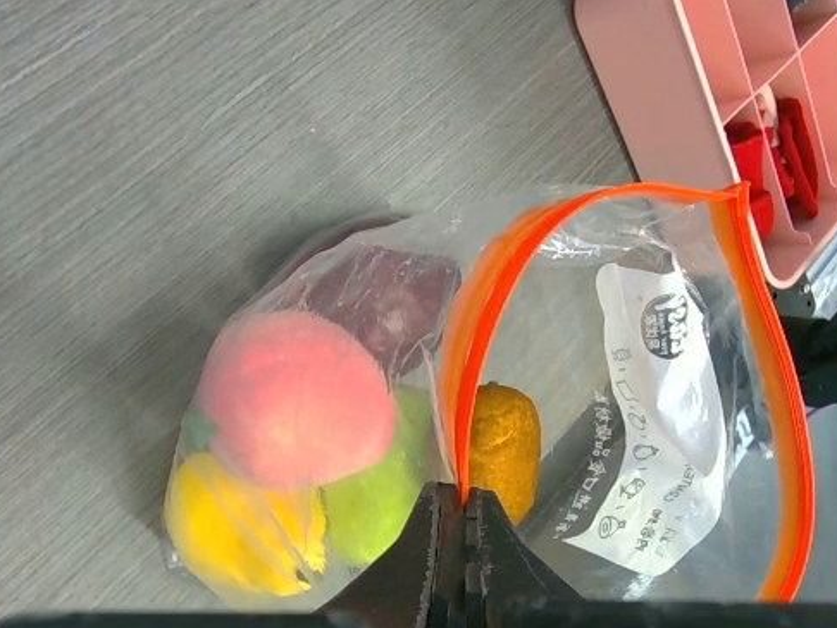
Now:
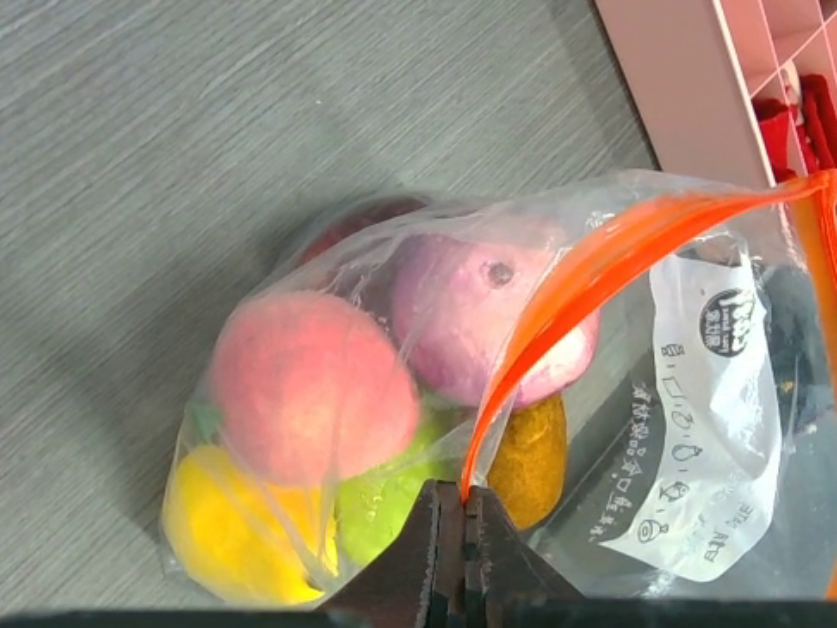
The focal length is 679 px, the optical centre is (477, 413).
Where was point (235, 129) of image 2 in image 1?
[234, 157]
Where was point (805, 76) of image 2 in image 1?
[781, 100]
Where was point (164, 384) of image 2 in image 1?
[167, 392]
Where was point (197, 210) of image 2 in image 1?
[198, 232]
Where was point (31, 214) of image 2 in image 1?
[47, 237]
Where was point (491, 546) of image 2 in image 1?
on the gripper
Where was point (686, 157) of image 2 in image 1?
[665, 176]
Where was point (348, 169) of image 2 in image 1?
[340, 192]
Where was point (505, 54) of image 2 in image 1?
[490, 81]
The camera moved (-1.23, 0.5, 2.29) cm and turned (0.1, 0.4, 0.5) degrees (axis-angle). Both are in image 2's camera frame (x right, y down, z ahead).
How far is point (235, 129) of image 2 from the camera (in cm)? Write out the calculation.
Same point in image 1: (234, 157)
Lens distortion: small
With the camera's turn undone = (234, 157) rotated by (-0.1, -0.4, -0.5) degrees = (227, 160)
Disparity in y = 160 − 129 = 31 px
Pixels from centre = 160 − 413 = -253 px
Depth = (focal length × move down − pixels from centre × move ahead) / disparity = (679 × 0.5 − (-253) × 2.29) / 31 = (339.5 − (-579.37)) / 31 = 918.87 / 31 = 29.6 cm
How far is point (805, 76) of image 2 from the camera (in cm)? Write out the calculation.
Same point in image 1: (781, 100)
Lens distortion: small
With the camera's turn undone = (781, 100) rotated by (-0.1, -0.4, -0.5) degrees = (772, 100)
Disparity in x = 772 − 805 = -33 px
Pixels from centre = 772 − 477 = 295 px
Depth = (focal length × move right − pixels from centre × move ahead) / disparity = (679 × (-1.23) − 295 × 2.29) / (-33) = (-835.17 − 675.55) / (-33) = -1510.72 / (-33) = 45.8 cm
